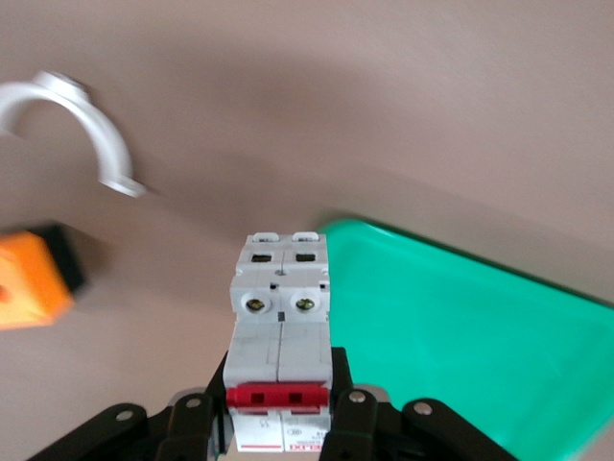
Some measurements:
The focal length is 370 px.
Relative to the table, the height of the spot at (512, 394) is 0.000 m.
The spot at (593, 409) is 0.023 m above the table.
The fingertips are 0.191 m off the table.
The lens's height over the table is 0.315 m.
